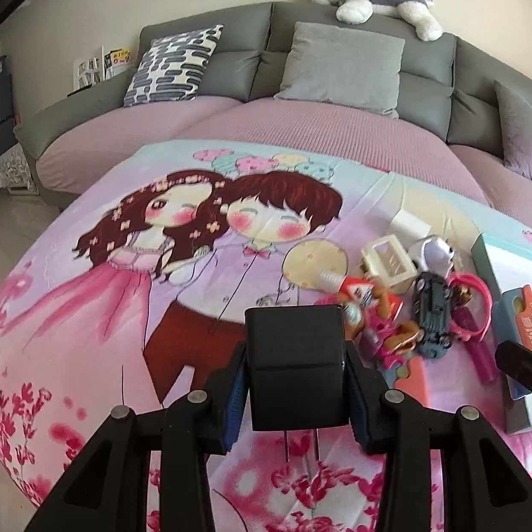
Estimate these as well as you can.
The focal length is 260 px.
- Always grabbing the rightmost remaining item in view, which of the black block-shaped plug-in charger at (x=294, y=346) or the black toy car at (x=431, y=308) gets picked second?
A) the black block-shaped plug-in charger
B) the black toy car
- A) the black block-shaped plug-in charger
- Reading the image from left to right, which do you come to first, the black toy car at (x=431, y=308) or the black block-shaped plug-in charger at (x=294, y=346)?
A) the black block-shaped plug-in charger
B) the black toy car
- A) the black block-shaped plug-in charger
